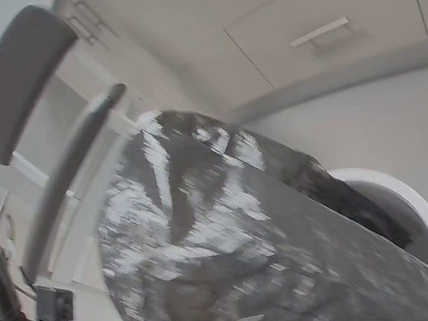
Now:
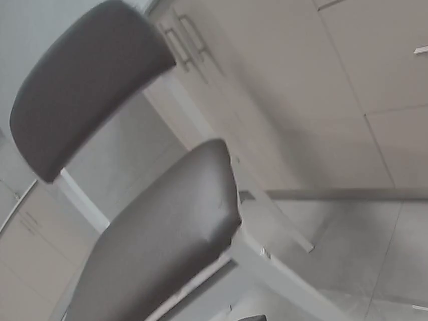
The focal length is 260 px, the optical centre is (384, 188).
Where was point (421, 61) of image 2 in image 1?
out of view
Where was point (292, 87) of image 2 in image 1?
[168, 27]
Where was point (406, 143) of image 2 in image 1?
[264, 44]
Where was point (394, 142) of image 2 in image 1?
[255, 46]
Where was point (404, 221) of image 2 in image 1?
[295, 120]
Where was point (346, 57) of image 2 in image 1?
out of view
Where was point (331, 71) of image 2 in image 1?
[189, 3]
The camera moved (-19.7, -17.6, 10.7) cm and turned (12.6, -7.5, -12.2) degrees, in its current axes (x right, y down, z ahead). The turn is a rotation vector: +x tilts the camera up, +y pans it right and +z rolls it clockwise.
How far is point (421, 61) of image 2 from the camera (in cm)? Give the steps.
Same point in image 1: out of view, so can't triangulate
Depth by eye: about 40.8 cm
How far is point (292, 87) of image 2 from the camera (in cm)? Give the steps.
Same point in image 1: (168, 27)
Lens distortion: too large to triangulate
Depth by eye: about 52.3 cm
